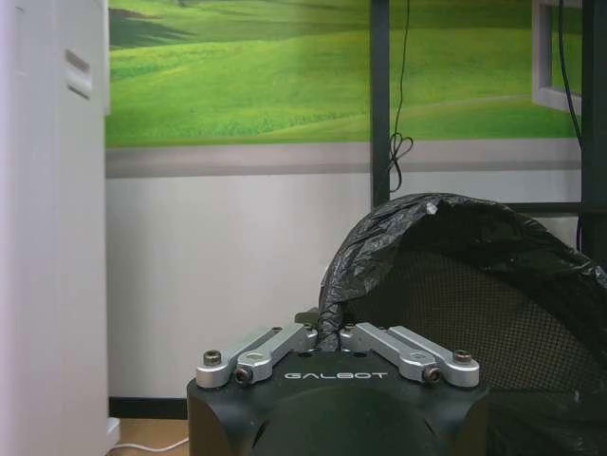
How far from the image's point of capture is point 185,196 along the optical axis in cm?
104.5

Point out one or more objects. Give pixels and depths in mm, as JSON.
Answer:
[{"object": "black bag liner", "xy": [379, 238], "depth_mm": 199}]

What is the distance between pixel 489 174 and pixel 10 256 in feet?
3.466

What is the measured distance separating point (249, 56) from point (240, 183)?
1.156ft

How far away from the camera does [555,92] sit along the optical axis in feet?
3.238

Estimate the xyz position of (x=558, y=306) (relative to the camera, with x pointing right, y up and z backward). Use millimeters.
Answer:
(185, -53, -269)

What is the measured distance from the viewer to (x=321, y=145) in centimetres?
102.2

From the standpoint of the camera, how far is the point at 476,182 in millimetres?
1003

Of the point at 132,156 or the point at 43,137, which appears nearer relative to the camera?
the point at 43,137

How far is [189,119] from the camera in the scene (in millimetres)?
1039

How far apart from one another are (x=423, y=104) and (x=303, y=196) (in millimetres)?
408

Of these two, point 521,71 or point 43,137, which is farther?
point 521,71

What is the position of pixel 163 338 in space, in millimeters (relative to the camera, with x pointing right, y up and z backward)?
(-401, -300, -1057)

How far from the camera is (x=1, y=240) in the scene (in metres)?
0.539

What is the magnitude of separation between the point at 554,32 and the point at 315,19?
0.638m

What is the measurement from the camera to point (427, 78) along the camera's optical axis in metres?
1.003

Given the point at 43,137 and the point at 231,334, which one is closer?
the point at 43,137

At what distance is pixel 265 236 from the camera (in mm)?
1036
